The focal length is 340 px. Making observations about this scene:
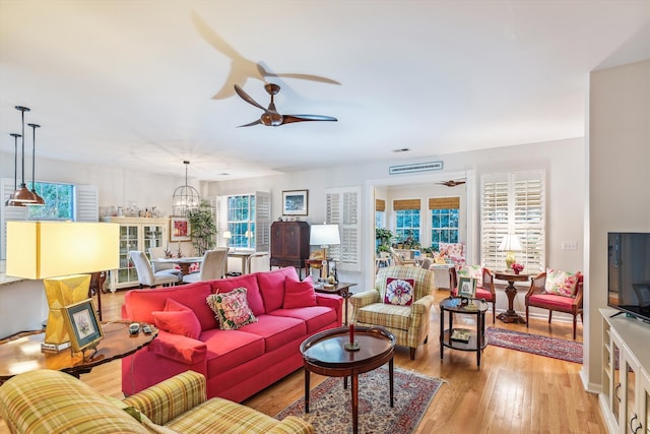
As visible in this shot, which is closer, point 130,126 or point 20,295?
point 20,295

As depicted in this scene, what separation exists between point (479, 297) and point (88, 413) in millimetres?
4689

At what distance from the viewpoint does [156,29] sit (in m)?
2.06

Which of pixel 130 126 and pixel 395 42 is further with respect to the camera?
pixel 130 126

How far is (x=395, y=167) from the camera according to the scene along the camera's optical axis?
5.97m

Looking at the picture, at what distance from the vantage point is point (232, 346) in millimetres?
2541

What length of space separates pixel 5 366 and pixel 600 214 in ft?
12.6

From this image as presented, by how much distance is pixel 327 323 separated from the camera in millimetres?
3580

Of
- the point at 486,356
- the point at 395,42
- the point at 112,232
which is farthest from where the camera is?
the point at 486,356

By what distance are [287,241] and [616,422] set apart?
541cm

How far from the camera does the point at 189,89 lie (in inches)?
115

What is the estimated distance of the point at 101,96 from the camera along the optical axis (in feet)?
10.1

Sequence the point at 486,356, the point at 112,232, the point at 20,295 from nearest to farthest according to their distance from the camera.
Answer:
the point at 112,232 < the point at 20,295 < the point at 486,356

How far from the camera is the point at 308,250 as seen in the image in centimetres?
686

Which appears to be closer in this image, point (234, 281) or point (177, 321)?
point (177, 321)

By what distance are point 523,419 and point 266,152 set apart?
455cm

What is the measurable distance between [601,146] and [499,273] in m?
2.39

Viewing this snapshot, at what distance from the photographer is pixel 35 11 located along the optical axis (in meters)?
1.88

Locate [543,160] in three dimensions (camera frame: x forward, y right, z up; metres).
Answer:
(4.75, 3.08, 0.80)

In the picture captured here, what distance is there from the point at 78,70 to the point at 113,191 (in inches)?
193

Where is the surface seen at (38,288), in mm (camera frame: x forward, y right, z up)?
(2949, -2504, -621)

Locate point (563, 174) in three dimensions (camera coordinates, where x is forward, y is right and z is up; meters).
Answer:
(4.62, 3.26, 0.58)

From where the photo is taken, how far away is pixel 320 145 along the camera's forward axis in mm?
4977
